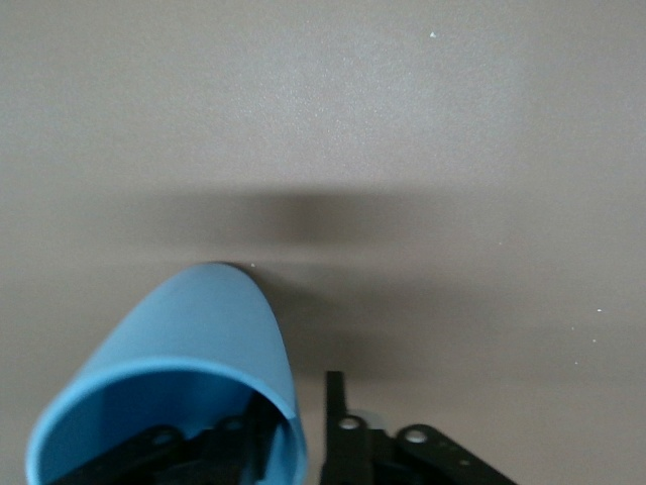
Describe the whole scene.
A light blue cup lies tilted at the bottom left, with its open end facing the camera and one black gripper finger reaching inside it. Another black finger with metal screws is to its right. Behind them is a plain greyish-beige surface with soft shadows and a few tiny pale specks.

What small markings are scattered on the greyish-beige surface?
A few tiny white specks

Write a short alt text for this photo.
Blue cup at a black robot gripper

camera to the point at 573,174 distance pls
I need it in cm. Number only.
19.5

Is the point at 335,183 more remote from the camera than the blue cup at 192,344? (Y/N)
Y

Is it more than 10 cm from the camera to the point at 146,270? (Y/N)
Y

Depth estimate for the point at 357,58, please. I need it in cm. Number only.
18.2

